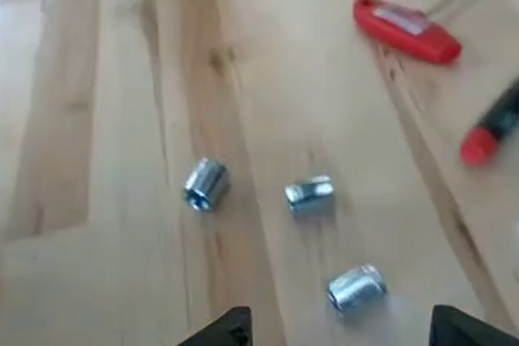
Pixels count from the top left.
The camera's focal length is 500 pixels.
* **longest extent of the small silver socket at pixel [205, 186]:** 2.5 cm
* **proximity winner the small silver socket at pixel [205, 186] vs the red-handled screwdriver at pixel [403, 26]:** the small silver socket
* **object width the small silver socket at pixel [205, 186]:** 1.8 cm
